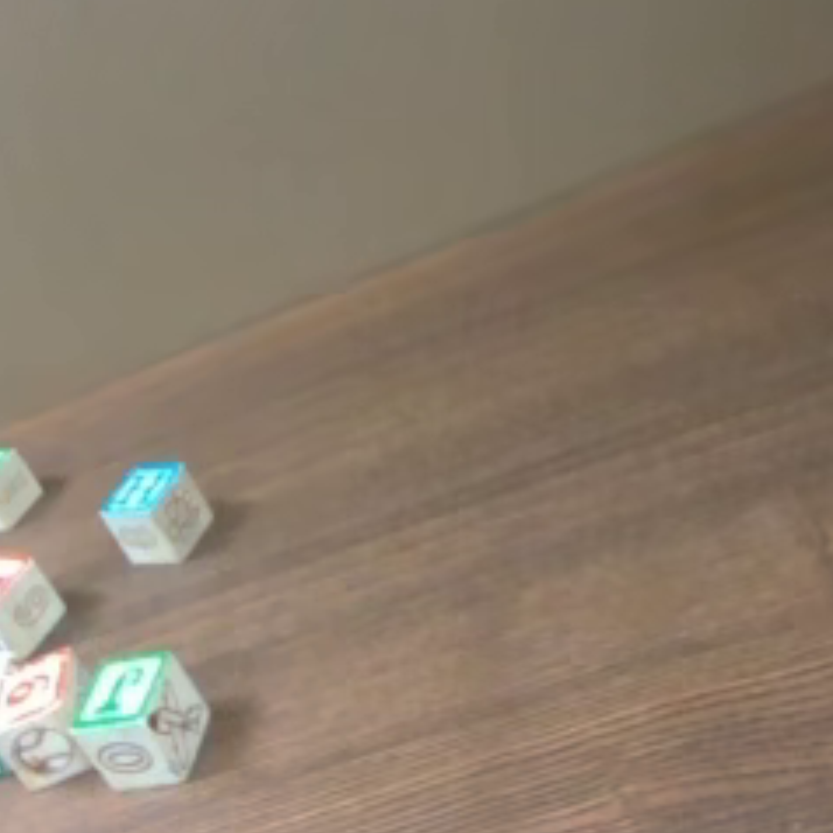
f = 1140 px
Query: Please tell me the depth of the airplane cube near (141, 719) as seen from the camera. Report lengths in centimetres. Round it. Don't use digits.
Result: thirty-five centimetres
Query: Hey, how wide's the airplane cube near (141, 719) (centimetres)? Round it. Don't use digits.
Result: four centimetres
